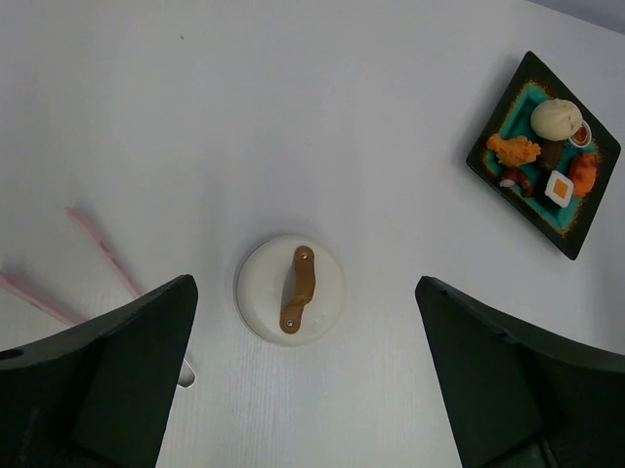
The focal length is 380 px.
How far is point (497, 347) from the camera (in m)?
0.088
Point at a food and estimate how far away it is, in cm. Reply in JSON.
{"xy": [518, 151], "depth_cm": 45.5}
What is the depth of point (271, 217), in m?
0.382
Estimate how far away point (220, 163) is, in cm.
37.1
